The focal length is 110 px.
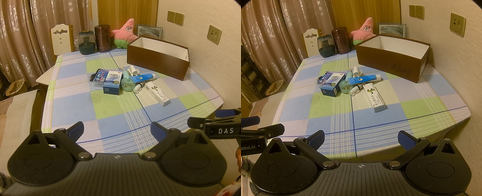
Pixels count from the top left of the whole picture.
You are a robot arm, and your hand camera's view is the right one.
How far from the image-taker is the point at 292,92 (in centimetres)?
53.5

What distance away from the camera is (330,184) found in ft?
0.136

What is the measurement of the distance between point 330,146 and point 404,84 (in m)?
0.373

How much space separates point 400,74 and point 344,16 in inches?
23.39

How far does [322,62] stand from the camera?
71.3 cm

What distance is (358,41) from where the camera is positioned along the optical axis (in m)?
0.683

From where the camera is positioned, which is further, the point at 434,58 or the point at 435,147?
the point at 434,58

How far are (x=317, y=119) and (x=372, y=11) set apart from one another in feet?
2.622

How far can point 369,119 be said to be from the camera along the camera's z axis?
1.197 feet

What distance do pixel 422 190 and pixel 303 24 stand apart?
1861mm

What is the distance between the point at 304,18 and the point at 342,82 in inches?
57.65

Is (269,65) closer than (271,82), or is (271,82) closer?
(269,65)

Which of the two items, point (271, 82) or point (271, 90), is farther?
point (271, 82)

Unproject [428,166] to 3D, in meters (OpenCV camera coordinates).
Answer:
(0.039, 0.035, 0.049)

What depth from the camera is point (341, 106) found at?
421mm

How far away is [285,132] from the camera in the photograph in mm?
369

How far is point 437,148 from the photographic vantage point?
6.4cm

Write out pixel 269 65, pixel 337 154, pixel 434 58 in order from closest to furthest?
pixel 337 154 → pixel 434 58 → pixel 269 65

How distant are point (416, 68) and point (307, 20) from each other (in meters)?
1.605

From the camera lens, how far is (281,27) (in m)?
1.046

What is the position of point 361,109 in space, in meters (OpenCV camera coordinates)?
(0.004, 0.018, 0.396)

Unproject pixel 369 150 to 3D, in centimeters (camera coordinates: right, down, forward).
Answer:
(2.3, 12.7, 29.8)

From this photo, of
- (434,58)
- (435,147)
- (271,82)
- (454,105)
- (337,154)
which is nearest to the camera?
(435,147)
